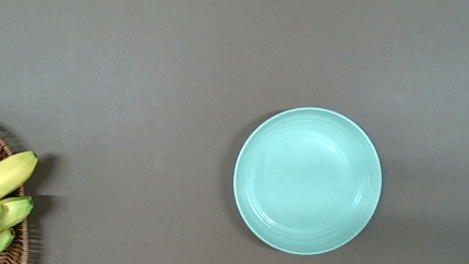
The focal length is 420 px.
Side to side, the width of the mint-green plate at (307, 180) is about 19.8 cm.
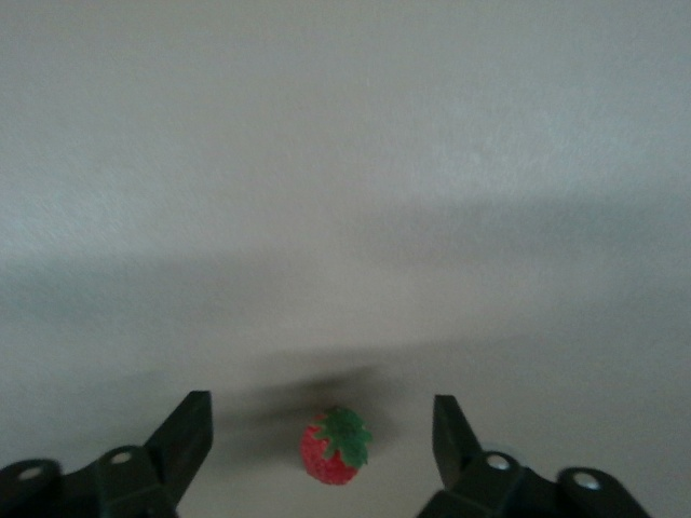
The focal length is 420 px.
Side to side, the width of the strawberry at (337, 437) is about 3.3 cm.
